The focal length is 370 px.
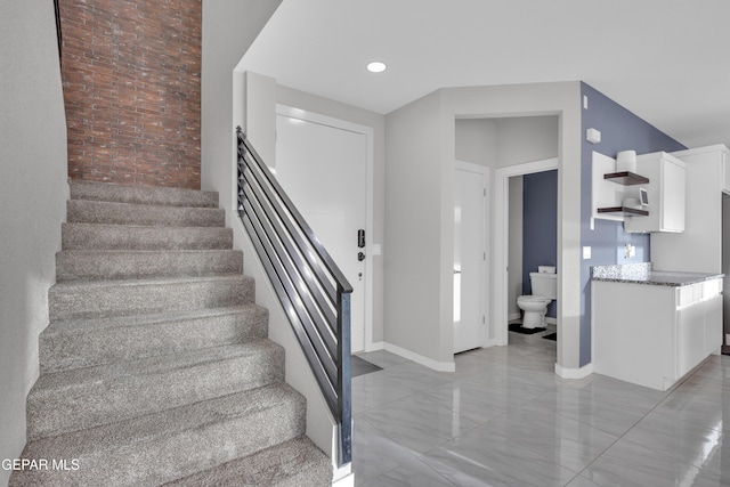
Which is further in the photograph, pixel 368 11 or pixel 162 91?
pixel 162 91

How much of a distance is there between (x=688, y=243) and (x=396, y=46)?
13.8 ft

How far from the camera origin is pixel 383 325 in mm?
4180

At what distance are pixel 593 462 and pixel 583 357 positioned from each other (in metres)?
1.60

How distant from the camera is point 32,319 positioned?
1506 mm

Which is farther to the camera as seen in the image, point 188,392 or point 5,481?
point 188,392

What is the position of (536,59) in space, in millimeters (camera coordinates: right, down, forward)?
(1356, -1450, 2906)

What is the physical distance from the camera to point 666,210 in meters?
3.87

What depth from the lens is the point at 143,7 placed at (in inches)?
165

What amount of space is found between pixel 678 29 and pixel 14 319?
12.9 ft

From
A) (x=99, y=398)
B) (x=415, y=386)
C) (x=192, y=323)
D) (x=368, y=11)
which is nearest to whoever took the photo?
(x=99, y=398)

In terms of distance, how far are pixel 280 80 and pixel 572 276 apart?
3.19 meters

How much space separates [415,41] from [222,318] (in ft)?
7.54

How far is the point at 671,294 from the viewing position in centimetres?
304

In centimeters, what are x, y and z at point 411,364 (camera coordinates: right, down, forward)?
(46, 120, 367)

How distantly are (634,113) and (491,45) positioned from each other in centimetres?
254

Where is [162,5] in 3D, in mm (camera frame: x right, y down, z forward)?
(-2368, -2788, 4305)

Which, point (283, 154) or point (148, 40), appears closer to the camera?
point (283, 154)

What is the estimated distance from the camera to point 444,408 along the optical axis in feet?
8.81

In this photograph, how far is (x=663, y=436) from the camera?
2316mm

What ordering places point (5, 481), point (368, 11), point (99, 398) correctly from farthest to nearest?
point (368, 11) > point (99, 398) > point (5, 481)

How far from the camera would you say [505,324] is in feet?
14.5

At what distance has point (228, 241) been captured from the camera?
2797 mm
